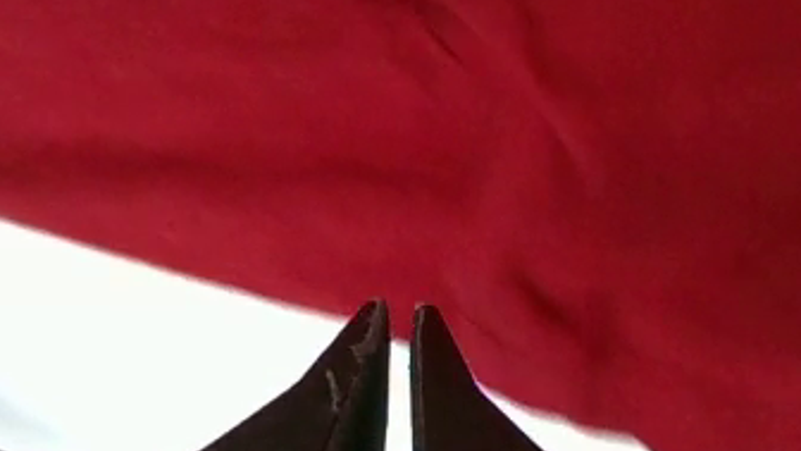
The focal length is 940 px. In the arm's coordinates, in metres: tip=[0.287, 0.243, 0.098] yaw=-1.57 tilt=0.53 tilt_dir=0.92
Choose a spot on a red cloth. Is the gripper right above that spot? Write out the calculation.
Red cloth: at (678, 8)
Going straight down, the gripper lands at: (563, 116)
Gap right in the image ≈ 0.022 m
Gap up in the image ≈ 0.028 m
Image right, in the arm's axes = (cos(yaw), sin(yaw)) = (cos(-1.57), sin(-1.57)) = (0.001, -1.000)
Image up, in the arm's axes = (-sin(yaw), cos(yaw)) = (1.000, 0.001)
Move = gap right × image right + gap up × image up = 0.022 × (0.001, -1.000) + 0.028 × (1.000, 0.001) = (0.028, -0.022) m
New position = tip + move = (0.287, 0.243) + (0.028, -0.022) = (0.315, 0.221) m
Distance to move = √(0.028² + (-0.022)²) = 0.036 m
Lined up (within 0.02 m)? 0.036 ≥ 0.02, so no
